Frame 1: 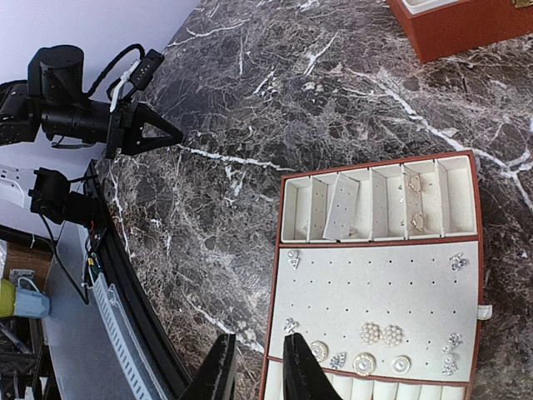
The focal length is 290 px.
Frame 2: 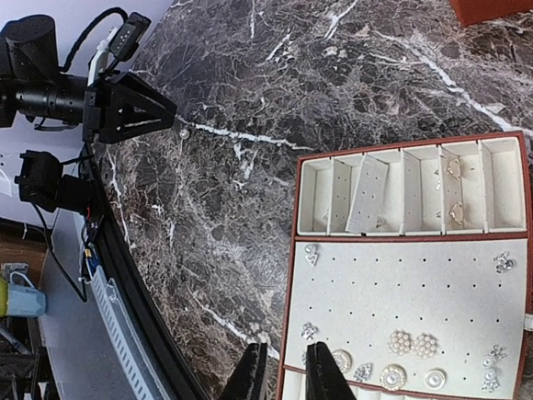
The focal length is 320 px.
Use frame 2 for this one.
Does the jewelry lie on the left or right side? right
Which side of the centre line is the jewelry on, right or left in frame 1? right
